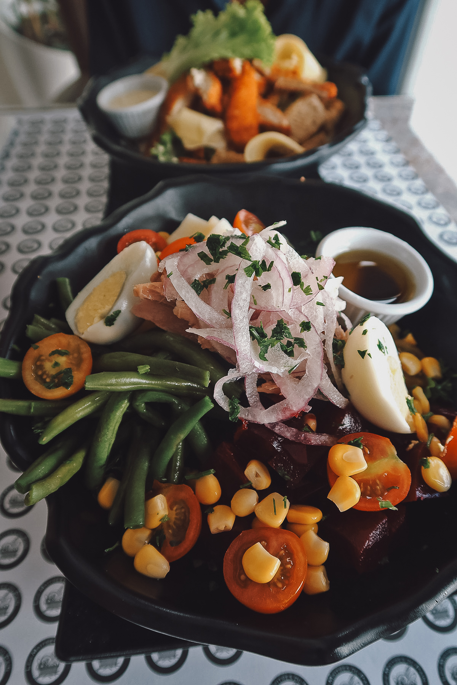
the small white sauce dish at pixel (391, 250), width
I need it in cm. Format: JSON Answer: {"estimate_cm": 6.2}
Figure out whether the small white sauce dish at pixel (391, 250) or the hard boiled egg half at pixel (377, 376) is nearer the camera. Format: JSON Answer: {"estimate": "hard boiled egg half"}
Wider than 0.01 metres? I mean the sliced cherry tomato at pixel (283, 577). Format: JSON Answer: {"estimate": true}
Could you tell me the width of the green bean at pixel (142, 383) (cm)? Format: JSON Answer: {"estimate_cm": 0.7}
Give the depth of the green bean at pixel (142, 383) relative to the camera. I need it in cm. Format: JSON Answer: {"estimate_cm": 22.9}
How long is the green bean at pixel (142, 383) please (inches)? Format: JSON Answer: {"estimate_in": 2.1}
